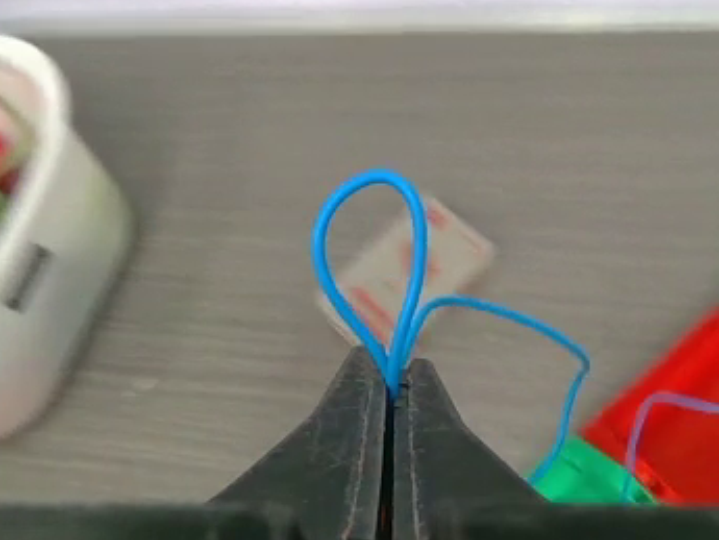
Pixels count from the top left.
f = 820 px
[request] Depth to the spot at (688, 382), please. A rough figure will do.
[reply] 0.46 m
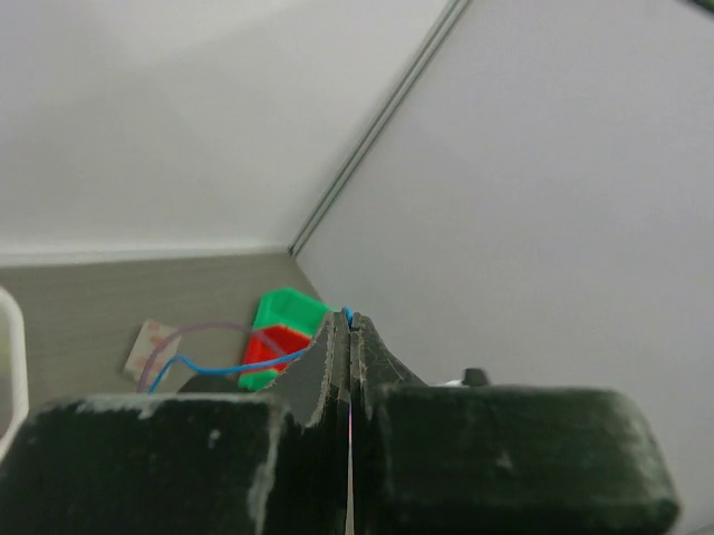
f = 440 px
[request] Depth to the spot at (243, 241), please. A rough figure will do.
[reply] 1.13 m
